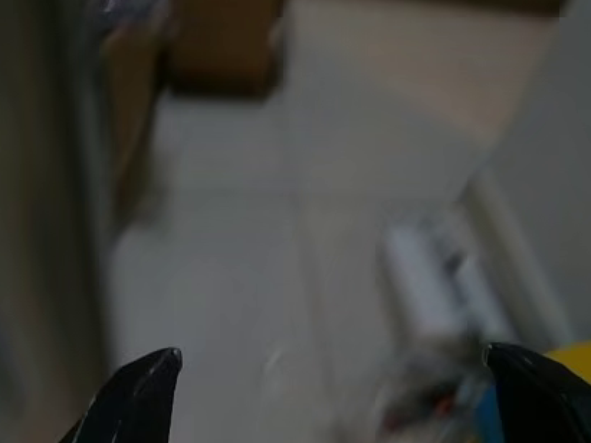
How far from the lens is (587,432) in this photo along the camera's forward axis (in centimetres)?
7.8

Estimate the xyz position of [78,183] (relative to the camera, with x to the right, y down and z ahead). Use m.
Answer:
(-0.122, -0.021, 0.329)

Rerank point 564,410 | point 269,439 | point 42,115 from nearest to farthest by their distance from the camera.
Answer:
point 564,410 → point 42,115 → point 269,439

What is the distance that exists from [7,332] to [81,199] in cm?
10.1

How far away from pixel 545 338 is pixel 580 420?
94.0cm

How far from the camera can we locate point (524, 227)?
1.021m

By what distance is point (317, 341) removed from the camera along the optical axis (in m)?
0.935

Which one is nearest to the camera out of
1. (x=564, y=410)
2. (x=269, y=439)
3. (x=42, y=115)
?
(x=564, y=410)

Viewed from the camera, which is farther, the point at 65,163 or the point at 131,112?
the point at 131,112

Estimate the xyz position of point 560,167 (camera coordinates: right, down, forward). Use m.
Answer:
(0.417, -0.084, 0.936)

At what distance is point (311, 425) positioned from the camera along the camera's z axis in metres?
0.836

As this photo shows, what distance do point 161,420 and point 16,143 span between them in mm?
226

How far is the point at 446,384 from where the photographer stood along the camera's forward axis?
0.856m

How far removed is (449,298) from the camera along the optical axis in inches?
36.07

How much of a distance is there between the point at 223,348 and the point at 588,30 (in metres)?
0.728

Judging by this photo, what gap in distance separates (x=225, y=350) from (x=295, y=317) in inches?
5.30

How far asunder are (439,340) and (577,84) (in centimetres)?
44.1

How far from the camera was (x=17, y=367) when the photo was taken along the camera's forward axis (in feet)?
1.265

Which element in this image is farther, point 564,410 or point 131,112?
point 131,112

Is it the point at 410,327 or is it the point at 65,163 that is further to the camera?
the point at 410,327

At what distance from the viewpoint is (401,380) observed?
88.3cm

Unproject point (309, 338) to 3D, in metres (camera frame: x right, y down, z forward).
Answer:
(0.024, 0.189, 0.938)

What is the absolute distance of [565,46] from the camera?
94.0 centimetres
